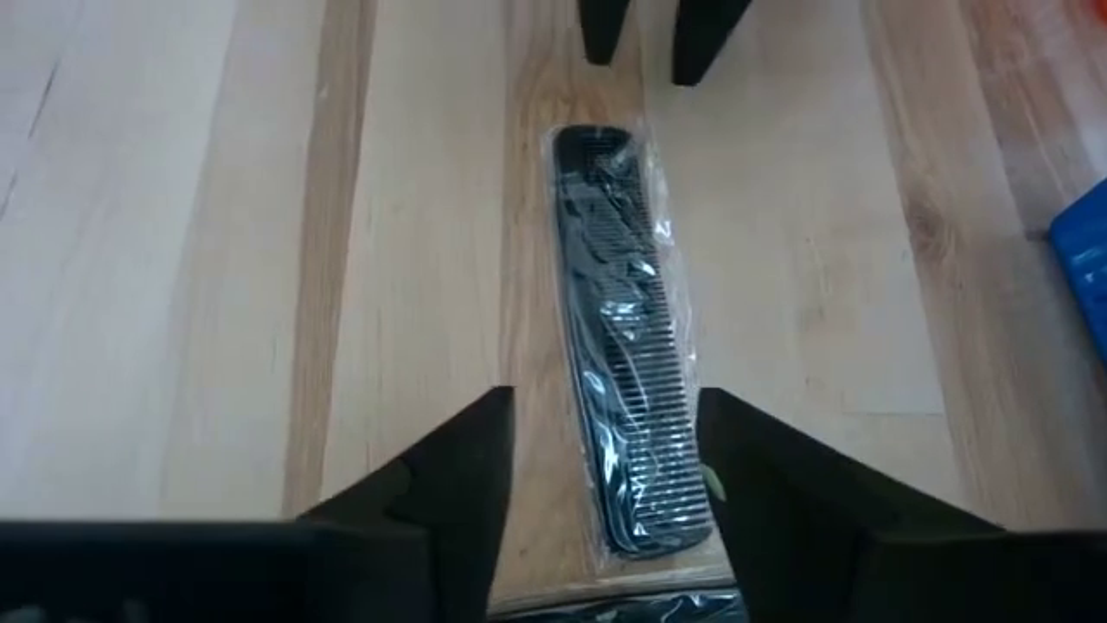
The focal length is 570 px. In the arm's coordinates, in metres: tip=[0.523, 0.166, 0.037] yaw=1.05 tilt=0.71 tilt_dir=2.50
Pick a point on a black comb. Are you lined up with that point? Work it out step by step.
Black comb: at (625, 355)
Where the gripper would land if lowered straight down: (576, 438)
Gap right in the picture ~ 0.013 m
Gap up in the picture ~ 0.023 m
Picture right, in the arm's axes = (cos(yaw), sin(yaw)) = (cos(1.05), sin(1.05)) = (0.498, 0.867)
Picture up, in the arm's axes = (-sin(yaw), cos(yaw)) = (-0.867, 0.498)
Move = gap right * picture right + gap up * picture up = 0.013 * (0.498, 0.867) + 0.023 * (-0.867, 0.498) = (-0.013, 0.023) m
Target = tip + move = (0.523, 0.166) + (-0.013, 0.023) = (0.510, 0.189) m
Distance to move = sqrt((-0.013)**2 + 0.023**2) = 0.026 m
Lined up (within 0.02 m)? 0.026 >= 0.02, so no
